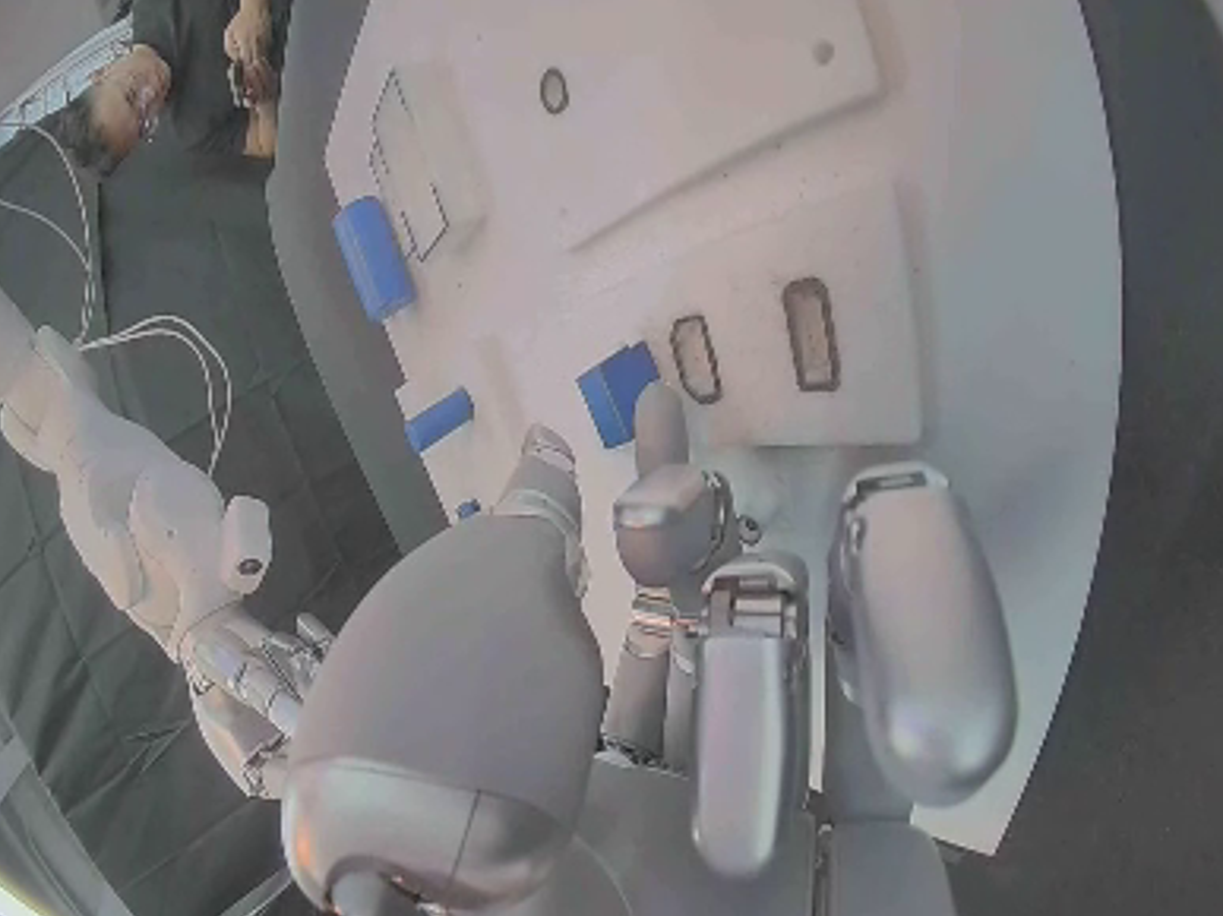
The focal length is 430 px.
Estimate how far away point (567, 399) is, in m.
0.18
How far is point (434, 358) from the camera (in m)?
0.26
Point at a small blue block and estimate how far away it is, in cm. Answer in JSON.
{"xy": [368, 244], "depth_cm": 21.7}
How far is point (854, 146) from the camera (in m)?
0.07
